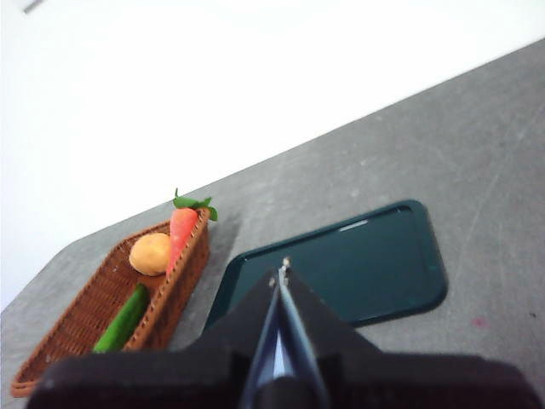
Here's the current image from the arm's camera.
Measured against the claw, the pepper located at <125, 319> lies left.
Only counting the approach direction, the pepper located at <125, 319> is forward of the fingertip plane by 11.9 inches.
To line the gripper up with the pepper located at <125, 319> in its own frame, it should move 7.7 inches to the left and 9.6 inches down.
